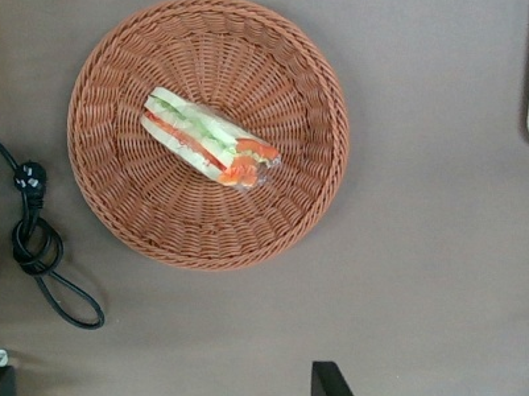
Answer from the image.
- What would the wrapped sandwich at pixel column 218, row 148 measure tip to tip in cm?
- Estimated 15.7 centimetres.
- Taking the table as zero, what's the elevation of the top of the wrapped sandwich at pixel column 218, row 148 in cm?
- It reaches 13.1 centimetres.
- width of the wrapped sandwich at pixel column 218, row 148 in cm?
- Somewhere near 5.2 centimetres.
